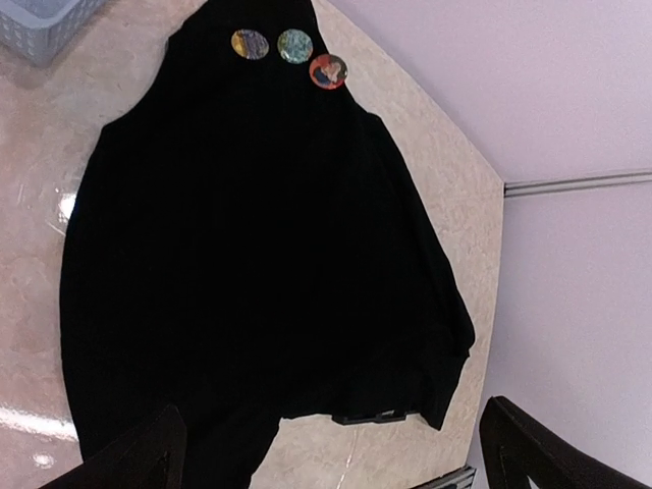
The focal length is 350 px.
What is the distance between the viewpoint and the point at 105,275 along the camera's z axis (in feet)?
0.80

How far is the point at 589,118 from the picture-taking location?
521 millimetres

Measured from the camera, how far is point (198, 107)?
0.31 metres

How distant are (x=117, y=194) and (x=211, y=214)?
3.40 inches

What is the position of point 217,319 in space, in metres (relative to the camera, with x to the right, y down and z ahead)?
(-0.099, 0.072, 0.315)

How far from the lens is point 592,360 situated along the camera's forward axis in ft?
1.96

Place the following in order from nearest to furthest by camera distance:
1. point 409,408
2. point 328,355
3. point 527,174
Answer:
point 328,355 < point 409,408 < point 527,174

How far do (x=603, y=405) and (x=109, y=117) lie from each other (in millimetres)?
946

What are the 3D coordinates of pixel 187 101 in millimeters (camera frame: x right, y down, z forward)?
(-128, -132, 302)

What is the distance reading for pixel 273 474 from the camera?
0.34 metres

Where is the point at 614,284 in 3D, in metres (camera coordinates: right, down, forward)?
(0.649, 0.097, 0.609)

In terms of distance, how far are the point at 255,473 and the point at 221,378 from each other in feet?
0.41

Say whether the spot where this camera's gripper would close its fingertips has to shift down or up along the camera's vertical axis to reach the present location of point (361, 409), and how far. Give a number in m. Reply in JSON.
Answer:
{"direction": "down", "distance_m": 0.159}

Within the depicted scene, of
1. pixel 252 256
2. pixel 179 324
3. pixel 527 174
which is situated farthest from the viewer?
pixel 527 174

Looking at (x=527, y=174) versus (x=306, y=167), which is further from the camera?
(x=527, y=174)

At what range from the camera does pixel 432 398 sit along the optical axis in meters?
0.54

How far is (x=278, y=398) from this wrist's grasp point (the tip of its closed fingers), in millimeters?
289

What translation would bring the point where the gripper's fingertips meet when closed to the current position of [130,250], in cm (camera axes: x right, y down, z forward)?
(-15.7, -4.5, 16.8)

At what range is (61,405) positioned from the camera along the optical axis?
0.21m

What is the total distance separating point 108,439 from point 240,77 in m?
0.37

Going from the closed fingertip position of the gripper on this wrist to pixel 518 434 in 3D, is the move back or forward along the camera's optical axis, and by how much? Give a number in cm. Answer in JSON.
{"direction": "back", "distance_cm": 2.0}

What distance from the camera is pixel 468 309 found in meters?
0.66

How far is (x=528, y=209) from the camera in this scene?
83.5 centimetres

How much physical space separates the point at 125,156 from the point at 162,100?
6.5 cm

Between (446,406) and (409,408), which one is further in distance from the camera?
(446,406)

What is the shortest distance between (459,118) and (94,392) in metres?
0.73

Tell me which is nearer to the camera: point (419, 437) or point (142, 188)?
point (142, 188)
